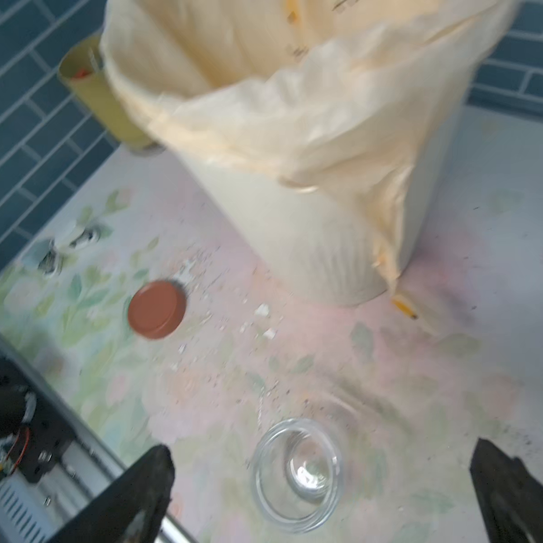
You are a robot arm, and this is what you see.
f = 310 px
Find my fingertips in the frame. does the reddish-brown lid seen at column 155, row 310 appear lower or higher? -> higher
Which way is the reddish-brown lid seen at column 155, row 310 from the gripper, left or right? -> left
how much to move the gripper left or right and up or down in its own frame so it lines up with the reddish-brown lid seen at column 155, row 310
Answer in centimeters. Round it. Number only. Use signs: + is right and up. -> -23, -15
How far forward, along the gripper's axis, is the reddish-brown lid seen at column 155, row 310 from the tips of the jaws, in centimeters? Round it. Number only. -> 32
